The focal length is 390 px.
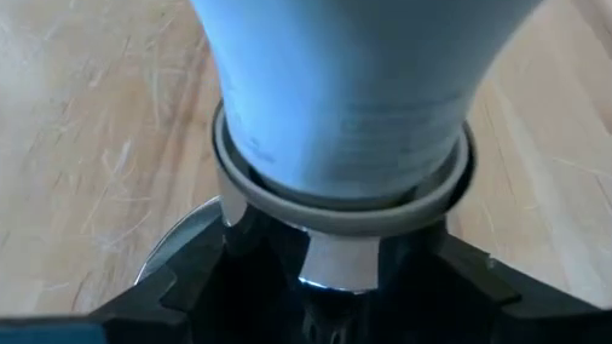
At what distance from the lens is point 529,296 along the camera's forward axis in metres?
0.064

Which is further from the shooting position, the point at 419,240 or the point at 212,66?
the point at 212,66

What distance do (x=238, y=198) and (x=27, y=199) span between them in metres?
0.115

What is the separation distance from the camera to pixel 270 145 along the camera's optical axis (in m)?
0.062

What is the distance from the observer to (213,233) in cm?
8.9

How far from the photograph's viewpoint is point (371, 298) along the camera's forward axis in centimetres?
7.3

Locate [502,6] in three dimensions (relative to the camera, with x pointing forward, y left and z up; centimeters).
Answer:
(4.9, -2.4, 2.0)

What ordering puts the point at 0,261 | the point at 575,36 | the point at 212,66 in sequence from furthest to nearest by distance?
the point at 575,36 > the point at 212,66 > the point at 0,261

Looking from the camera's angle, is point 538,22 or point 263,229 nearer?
point 263,229

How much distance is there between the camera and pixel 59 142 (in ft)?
0.502

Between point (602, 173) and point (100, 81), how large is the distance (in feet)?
0.701

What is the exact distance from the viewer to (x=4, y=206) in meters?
0.137

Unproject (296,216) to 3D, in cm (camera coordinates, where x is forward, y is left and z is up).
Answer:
(6.3, 0.2, -0.7)

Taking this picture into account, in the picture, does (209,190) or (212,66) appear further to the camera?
(212,66)

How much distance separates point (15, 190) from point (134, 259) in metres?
0.056

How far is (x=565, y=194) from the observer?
0.516 ft

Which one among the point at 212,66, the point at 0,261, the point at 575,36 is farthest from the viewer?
the point at 575,36

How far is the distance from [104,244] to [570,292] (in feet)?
0.517

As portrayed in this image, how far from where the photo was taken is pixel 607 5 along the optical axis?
0.225m

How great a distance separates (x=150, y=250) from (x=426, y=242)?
0.096m

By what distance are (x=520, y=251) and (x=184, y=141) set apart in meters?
0.131

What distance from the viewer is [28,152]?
5.89 inches

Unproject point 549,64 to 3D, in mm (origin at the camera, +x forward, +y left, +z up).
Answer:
(196, -117, 52)
